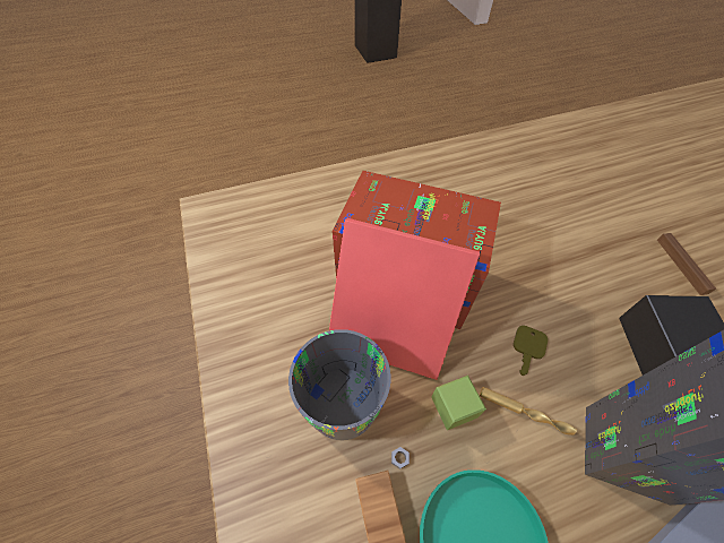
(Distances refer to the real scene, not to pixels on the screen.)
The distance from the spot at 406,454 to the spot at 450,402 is 5.2 centimetres.
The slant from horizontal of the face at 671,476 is 90 deg.
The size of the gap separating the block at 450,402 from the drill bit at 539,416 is 1.0 centimetres.
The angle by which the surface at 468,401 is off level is 0 deg.
